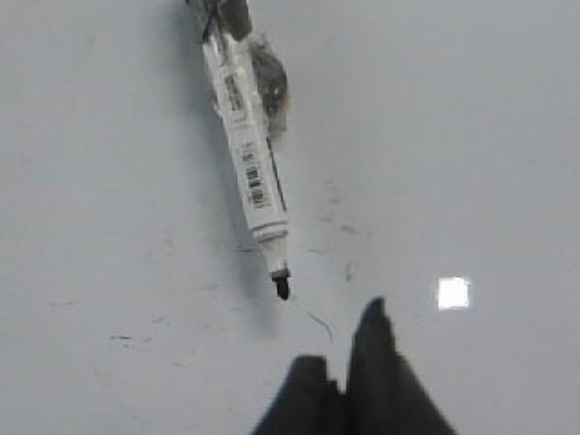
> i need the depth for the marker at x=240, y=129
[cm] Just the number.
32.3
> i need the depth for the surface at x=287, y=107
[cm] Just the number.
34.3
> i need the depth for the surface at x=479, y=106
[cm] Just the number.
34.0
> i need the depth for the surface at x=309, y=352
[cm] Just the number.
33.4
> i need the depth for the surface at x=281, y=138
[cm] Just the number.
34.7
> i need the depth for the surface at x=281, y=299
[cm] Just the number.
33.7
